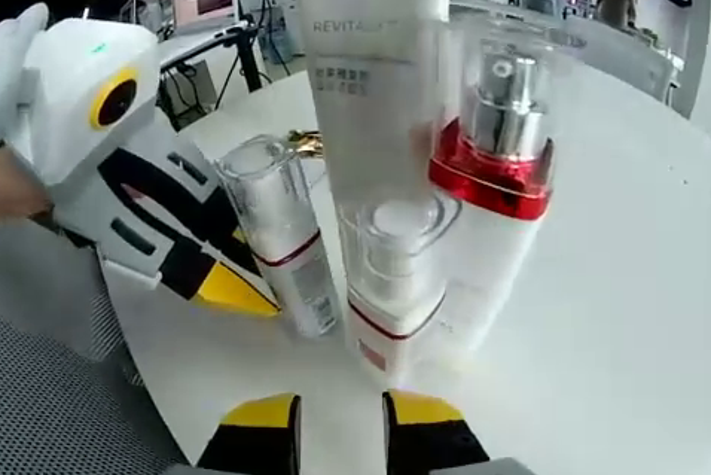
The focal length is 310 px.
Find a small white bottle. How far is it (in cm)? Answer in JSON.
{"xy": [262, 173], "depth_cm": 10.4}
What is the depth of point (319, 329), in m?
0.17
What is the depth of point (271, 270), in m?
0.14
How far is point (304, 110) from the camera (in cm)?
40.7
